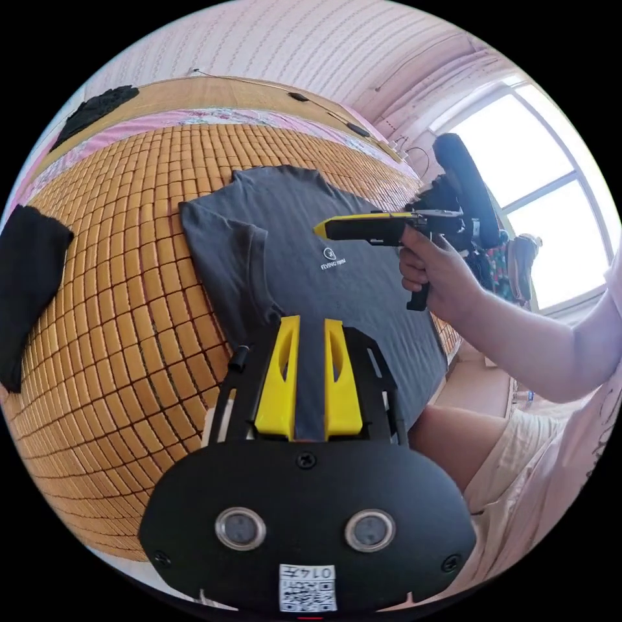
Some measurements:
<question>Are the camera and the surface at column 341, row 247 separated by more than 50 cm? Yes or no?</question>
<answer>No</answer>
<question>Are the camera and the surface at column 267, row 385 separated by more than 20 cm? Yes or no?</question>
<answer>No</answer>
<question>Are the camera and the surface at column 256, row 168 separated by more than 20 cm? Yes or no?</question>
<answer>Yes</answer>
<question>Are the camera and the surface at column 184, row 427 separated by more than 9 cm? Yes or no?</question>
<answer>Yes</answer>
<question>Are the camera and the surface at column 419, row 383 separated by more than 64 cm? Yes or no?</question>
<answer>No</answer>
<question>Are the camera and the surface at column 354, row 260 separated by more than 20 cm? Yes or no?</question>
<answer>Yes</answer>
